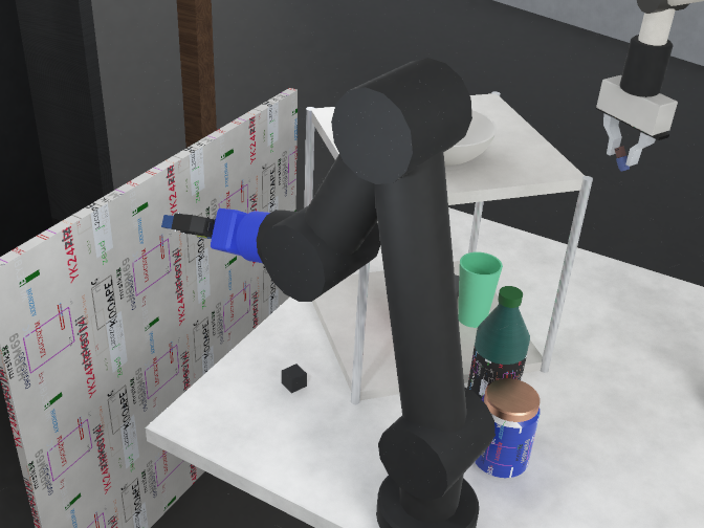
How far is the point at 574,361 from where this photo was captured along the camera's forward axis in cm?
135.4

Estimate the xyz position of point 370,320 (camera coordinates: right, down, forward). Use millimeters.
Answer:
(29, 90, 1388)

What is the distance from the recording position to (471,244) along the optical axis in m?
1.526

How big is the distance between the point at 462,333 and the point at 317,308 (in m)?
0.236

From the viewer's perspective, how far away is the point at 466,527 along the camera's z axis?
103.5cm

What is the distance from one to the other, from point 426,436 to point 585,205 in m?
0.412

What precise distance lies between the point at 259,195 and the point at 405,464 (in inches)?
36.45

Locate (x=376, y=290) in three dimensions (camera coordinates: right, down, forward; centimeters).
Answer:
(4.1, 4.5, 145.6)

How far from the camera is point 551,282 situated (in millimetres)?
1532

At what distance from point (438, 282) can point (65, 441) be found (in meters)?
0.878

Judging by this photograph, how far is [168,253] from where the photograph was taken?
1.571 meters

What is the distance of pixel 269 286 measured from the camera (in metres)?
1.962

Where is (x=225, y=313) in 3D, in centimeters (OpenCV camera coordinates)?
(-26.7, 10.5, 182.5)

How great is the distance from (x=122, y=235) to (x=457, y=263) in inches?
22.83

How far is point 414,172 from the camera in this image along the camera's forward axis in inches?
32.61

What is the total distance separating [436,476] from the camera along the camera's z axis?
3.141 feet

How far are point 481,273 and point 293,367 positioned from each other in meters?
0.341

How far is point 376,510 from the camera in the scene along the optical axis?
3.538 ft
